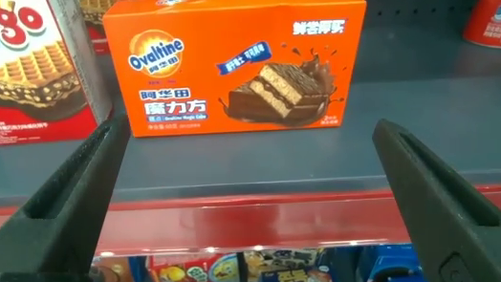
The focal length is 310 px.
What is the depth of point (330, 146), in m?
0.241
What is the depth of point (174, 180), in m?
0.222
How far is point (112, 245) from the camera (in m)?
0.220
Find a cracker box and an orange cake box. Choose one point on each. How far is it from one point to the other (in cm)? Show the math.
Cracker box: pixel (7, 45), depth: about 20.7 cm
Orange cake box: pixel (233, 61), depth: about 22.3 cm
Difference across the image: about 15.3 cm
Depth difference = 22.3 - 20.7 = 1.6 cm
Straight-line distance = sqrt(difference across the image^2 + depth difference^2) = sqrt(15.3^2 + 1.6^2) = 15.4 cm
